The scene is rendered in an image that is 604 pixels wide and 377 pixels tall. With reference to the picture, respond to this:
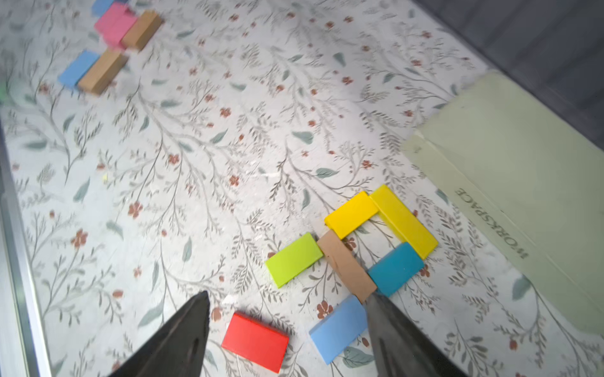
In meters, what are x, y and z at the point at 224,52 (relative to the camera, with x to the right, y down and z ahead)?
(-0.131, -0.213, 0.349)

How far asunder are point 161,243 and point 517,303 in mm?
420

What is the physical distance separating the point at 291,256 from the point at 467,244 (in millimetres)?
226

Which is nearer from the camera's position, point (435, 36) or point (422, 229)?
point (422, 229)

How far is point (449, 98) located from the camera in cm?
36.6

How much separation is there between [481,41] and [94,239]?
70.0 centimetres

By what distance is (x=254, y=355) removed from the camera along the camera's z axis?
8.18 inches

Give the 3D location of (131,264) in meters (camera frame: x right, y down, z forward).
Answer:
(-0.191, 0.079, 0.231)

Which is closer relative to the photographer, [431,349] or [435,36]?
[431,349]

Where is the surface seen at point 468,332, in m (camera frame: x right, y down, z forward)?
(0.184, 0.148, 0.249)

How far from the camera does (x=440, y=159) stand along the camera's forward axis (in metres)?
0.279

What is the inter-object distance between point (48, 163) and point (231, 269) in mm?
270

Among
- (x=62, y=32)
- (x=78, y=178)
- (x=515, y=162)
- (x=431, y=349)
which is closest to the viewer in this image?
(x=431, y=349)

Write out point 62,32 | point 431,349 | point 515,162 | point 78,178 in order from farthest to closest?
point 62,32
point 515,162
point 78,178
point 431,349

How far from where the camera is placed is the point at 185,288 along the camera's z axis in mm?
230

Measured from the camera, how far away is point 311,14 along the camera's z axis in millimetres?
404

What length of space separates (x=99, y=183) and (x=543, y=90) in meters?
0.709

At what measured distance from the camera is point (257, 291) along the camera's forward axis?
238 mm

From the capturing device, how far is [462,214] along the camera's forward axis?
11.71 inches

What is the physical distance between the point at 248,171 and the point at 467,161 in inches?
10.92

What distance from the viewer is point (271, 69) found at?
1.141 feet

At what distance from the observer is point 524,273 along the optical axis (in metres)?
0.270

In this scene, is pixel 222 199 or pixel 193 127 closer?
pixel 222 199
